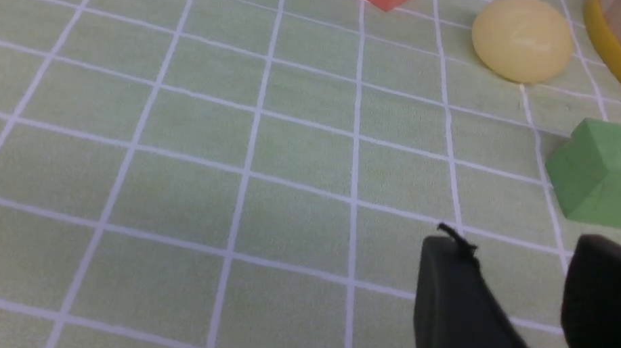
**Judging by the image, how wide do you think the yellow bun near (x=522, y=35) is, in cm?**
Maybe 5.4 cm.

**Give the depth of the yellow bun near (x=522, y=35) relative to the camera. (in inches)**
The yellow bun near (x=522, y=35) sits about 13.0 in away.

